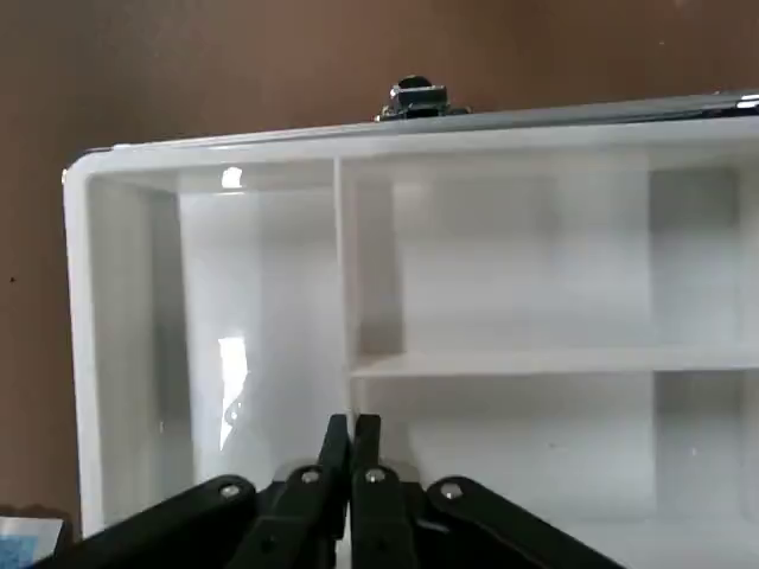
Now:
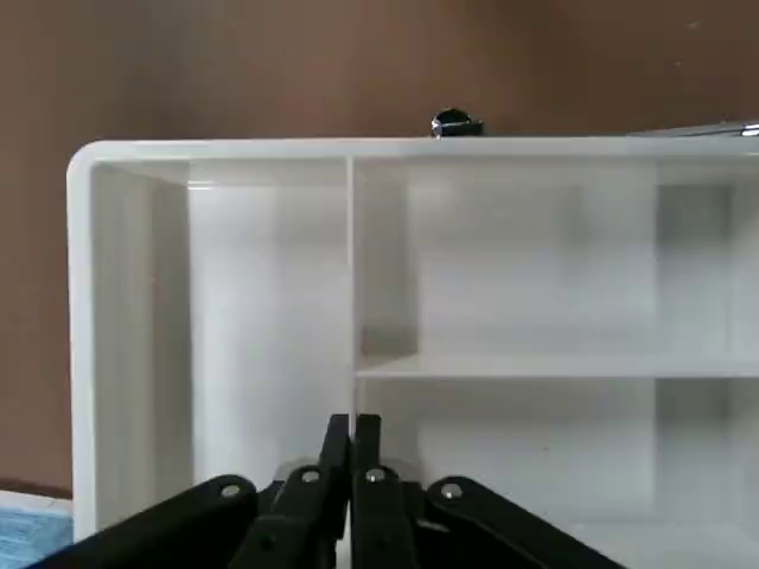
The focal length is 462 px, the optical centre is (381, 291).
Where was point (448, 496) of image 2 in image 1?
on the gripper
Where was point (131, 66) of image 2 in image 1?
[64, 32]
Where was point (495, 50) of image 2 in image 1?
[468, 23]
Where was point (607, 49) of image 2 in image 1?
[588, 25]
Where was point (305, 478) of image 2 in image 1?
on the gripper
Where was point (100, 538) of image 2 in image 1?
on the gripper
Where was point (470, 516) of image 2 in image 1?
on the gripper
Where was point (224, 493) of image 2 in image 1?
on the gripper
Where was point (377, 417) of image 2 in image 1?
on the gripper
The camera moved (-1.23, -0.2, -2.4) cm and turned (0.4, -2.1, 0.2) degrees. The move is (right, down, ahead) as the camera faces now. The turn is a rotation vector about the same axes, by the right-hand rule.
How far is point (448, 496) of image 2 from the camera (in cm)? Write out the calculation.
In image 1: it moves with the camera, so can't triangulate
Depth by eye ≈ 10.2 cm
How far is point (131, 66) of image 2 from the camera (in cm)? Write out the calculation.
In image 1: (64, 32)
Lens distortion: small
Without the rotation = (64, 32) rotated by (-0.4, 2.1, -0.2) degrees = (89, 43)
Parallax in x = 89 - 131 = -42 px
Pixels from centre = 89 - 381 = -292 px
Depth = (focal length × move right - pixels from centre × move ahead) / parallax = (462 × (-1.23) - (-292) × (-2.4)) / (-42) = (-568.26 - 700.8) / (-42) = -1269.06 / (-42) = 30.2 cm
